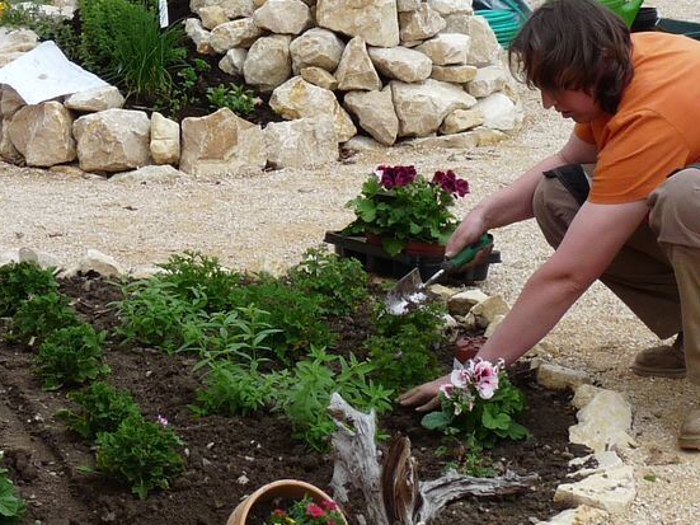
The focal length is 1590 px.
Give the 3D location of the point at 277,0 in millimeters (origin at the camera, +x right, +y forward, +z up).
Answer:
(-324, 7065, 1168)

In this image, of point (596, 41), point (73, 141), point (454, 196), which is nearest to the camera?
point (596, 41)

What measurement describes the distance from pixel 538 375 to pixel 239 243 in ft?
5.30

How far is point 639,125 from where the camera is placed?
376 cm

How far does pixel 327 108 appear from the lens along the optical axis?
688 cm

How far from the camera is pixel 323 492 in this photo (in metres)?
3.54

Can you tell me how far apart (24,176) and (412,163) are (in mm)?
1611

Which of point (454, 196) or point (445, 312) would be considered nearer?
point (445, 312)

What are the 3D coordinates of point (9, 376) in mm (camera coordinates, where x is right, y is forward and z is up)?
(-927, 4404, -310)

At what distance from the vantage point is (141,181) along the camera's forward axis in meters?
6.53

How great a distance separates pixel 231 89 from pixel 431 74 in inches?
35.5

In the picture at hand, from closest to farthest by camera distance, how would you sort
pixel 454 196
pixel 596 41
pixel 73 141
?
pixel 596 41 → pixel 454 196 → pixel 73 141

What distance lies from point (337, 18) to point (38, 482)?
11.8 feet

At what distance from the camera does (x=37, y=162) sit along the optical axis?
6.74 m

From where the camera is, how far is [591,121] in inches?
153

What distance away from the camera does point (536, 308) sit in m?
3.86

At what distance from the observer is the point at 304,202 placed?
6175 millimetres

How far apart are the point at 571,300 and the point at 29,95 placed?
353cm

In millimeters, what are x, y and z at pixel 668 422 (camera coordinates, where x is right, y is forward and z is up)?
(831, 4120, -418)

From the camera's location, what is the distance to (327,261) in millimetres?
5036

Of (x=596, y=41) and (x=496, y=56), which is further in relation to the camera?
(x=496, y=56)

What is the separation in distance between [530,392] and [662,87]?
100 cm
